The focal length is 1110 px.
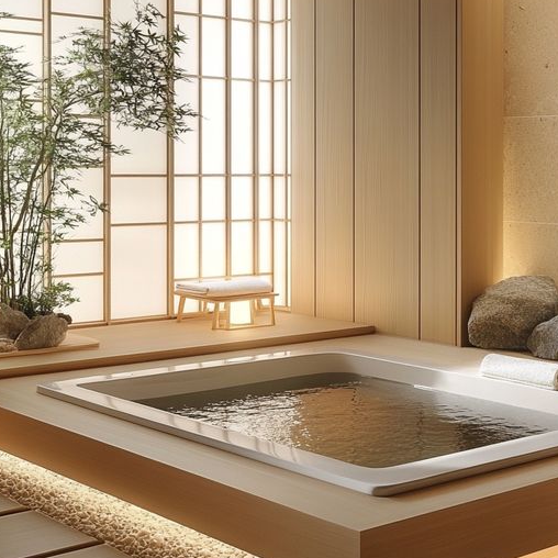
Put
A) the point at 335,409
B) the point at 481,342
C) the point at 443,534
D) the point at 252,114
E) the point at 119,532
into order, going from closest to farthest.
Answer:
the point at 443,534 < the point at 119,532 < the point at 335,409 < the point at 481,342 < the point at 252,114

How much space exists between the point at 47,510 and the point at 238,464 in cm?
91

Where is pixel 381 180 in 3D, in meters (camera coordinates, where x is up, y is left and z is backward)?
(0.60, -0.63, -6.78)

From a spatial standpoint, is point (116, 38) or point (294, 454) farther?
point (116, 38)

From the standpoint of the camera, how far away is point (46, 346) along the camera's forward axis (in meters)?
5.98

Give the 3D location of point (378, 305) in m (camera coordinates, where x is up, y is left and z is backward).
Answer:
(-0.17, -0.61, -6.84)

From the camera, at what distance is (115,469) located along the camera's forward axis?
3.96 meters

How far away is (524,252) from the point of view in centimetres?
649

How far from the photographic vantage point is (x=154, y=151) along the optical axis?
7.34 meters

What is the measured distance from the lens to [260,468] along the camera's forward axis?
363 centimetres

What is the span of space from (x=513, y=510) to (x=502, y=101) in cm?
362

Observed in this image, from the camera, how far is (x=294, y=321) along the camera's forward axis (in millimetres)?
7084

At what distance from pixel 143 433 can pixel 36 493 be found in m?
0.53

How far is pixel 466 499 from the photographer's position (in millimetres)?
3279

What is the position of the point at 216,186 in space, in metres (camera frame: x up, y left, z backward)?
(0.64, 0.43, -7.69)

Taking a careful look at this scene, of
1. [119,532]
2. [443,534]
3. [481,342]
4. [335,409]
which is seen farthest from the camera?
[481,342]

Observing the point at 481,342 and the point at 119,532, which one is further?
the point at 481,342

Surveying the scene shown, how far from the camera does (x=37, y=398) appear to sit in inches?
191

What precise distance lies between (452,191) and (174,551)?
325cm

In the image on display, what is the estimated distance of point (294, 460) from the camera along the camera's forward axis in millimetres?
3598

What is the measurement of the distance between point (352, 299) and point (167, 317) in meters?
1.27

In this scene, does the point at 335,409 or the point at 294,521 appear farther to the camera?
the point at 335,409

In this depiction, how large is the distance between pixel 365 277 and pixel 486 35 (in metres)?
1.65
